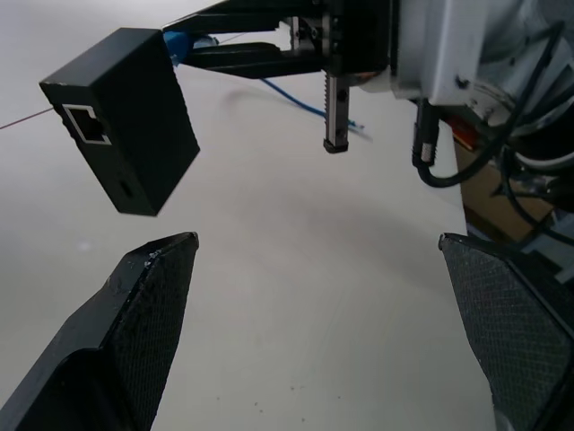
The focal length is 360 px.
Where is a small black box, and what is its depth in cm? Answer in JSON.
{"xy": [117, 96], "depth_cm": 10.7}
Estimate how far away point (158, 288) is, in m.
0.074
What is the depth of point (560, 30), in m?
0.186
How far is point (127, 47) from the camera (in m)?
0.113
